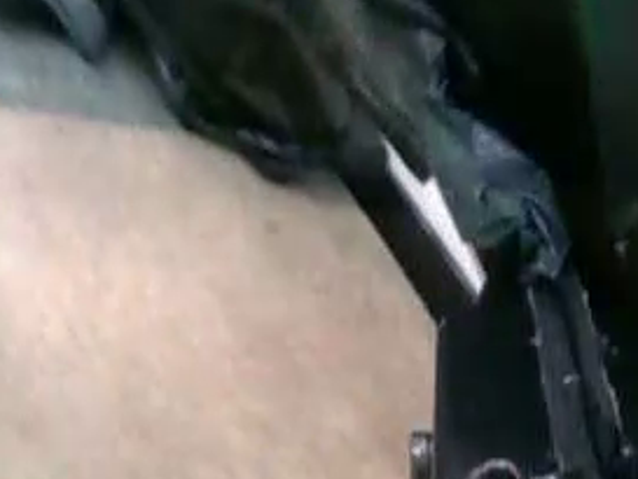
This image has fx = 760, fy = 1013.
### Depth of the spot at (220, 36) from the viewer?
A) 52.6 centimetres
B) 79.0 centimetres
B)

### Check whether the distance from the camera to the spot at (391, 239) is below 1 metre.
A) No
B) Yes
B)

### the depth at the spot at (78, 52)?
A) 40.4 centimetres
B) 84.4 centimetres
B)

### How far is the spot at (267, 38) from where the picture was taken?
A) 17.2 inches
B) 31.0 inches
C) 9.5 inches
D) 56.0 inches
B)

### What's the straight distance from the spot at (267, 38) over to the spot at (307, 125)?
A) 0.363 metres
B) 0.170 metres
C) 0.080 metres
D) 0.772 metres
C)

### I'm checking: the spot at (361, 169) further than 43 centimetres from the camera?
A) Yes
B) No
A)

